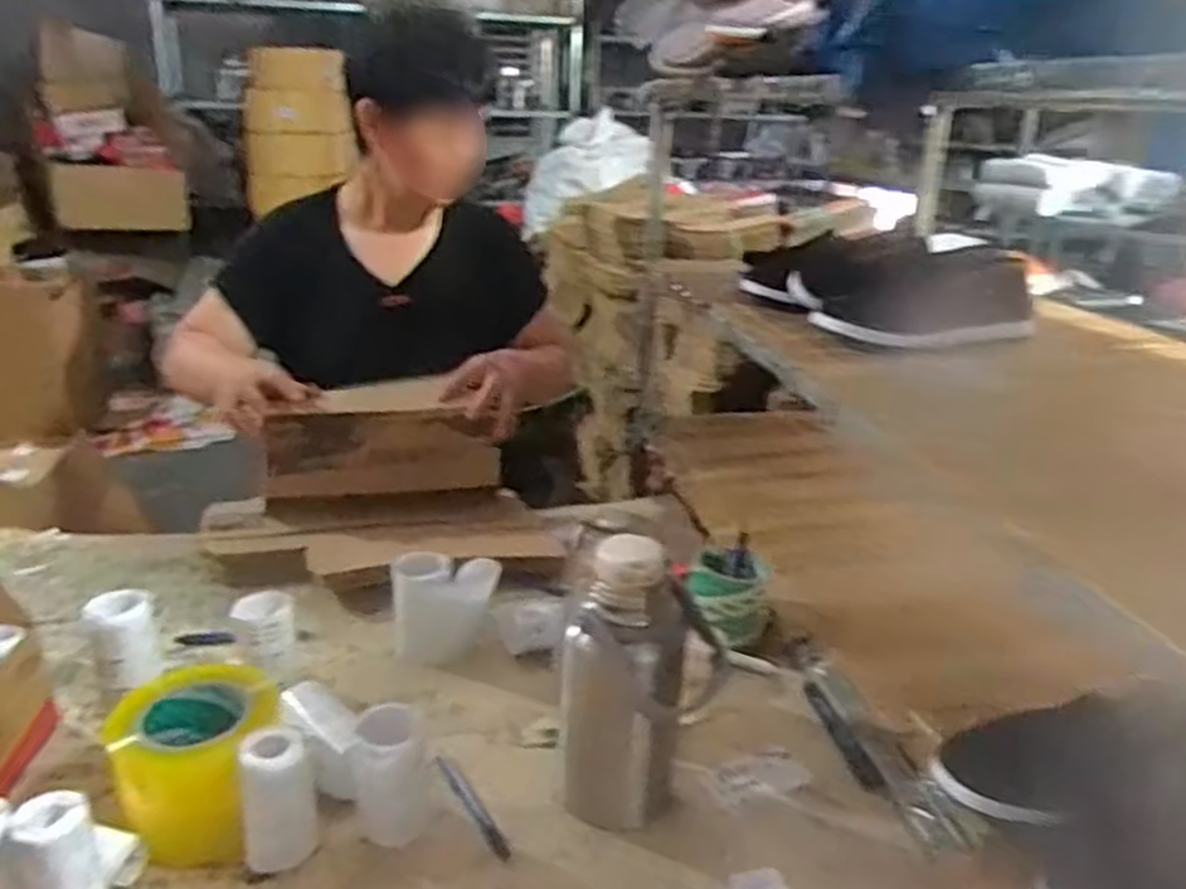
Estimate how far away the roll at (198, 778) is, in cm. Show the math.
Edge pixels: (190, 665), (190, 866)
True size across the line of sight ≈ 15.3 cm
Apparent size = 866 - 665 = 201 px
Focal length ≈ 890 px
Distance = focal length * true size / apparent size = 890 * 15.3 / 201 = 67.7 cm
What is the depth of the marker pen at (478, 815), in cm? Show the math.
Edge pixels: (438, 755), (508, 860)
True size across the line of sight ≈ 10.0 cm
Apparent size = sqrt((508 - 438)^2 + (860 - 755)^2) = 126 px
Distance = focal length * true size / apparent size = 890 * 10.0 / 126 = 70.6 cm
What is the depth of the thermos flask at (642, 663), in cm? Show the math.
Edge pixels: (631, 533), (631, 830)
True size across the line of sight ≈ 23.2 cm
Apparent size = 830 - 533 = 297 px
Distance = focal length * true size / apparent size = 890 * 23.2 / 297 = 69.5 cm
